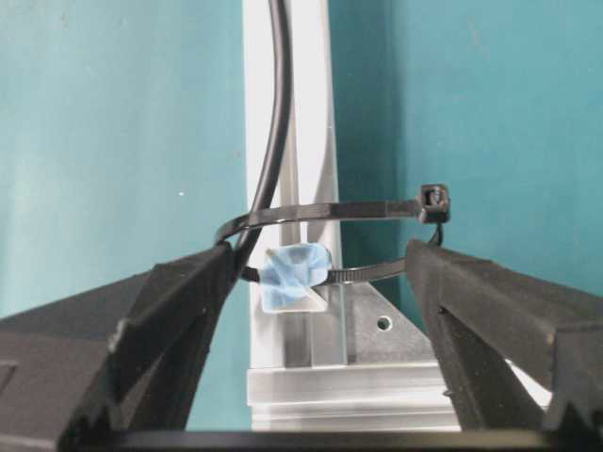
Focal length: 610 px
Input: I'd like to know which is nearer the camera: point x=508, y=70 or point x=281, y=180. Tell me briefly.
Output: Point x=281, y=180 is closer.
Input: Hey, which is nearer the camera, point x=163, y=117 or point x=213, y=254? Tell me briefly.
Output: Point x=213, y=254 is closest.
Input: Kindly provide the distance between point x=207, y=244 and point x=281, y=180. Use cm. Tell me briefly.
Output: Around 4.1 cm, point to point.
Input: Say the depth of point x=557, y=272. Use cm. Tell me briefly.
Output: Close to 20.9 cm.
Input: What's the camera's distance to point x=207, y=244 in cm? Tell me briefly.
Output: 21.9 cm, roughly.
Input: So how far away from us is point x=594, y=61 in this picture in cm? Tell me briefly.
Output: Somewhere near 22.6 cm.
